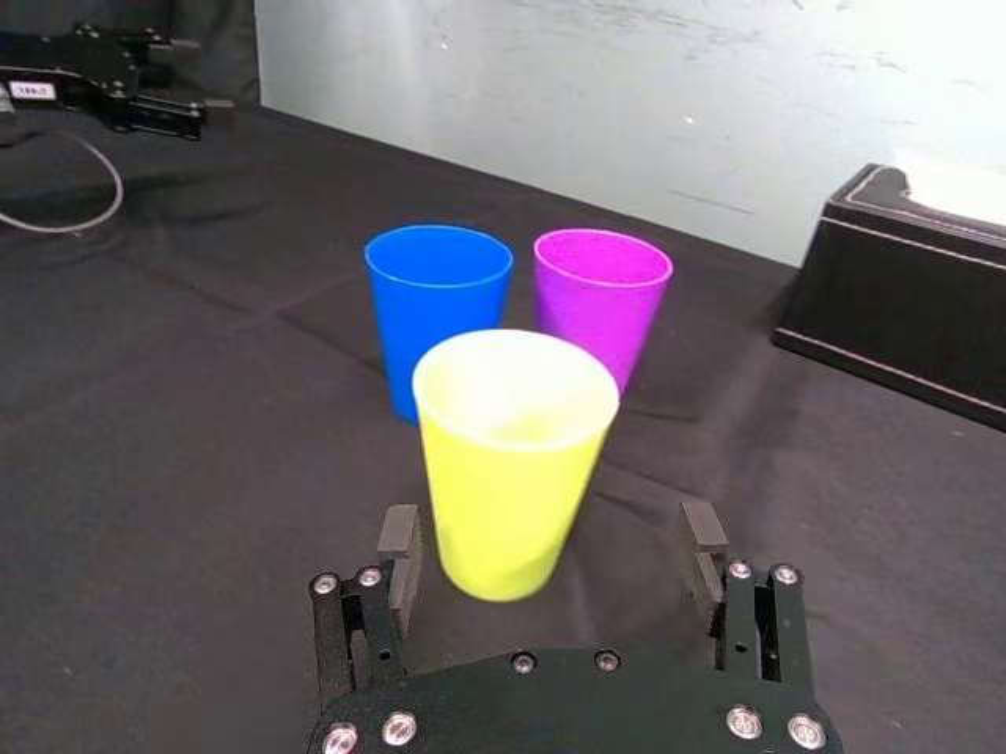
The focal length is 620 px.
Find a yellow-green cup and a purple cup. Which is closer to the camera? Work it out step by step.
Yellow-green cup: at (519, 407), depth ≈ 23.0 cm
Purple cup: at (613, 305), depth ≈ 26.2 cm
Depths: 23.0 < 26.2
Closer to the camera: yellow-green cup
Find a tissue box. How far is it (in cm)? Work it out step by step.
Position in the image: (896, 302)
Opposite edges: (888, 385), (952, 215)
Span in pixels = √((952 − 888)² + (385 − 215)²) = 182 px
Real span ≈ 9.8 cm
Distance from the camera = focal length × real span / span in pixels = 620 × 9.8 / 182 = 33.4 cm
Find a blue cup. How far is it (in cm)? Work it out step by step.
Position in the image: (437, 266)
Opposite edges: (378, 330), (504, 307)
Span in pixels = √((504 − 378)² + (330 − 307)²) = 128 px
Real span ≈ 5.6 cm
Distance from the camera = focal length × real span / span in pixels = 620 × 5.6 / 128 = 27.1 cm
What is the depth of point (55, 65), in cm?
37.2
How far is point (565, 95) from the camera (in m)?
0.834
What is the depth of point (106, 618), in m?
0.204
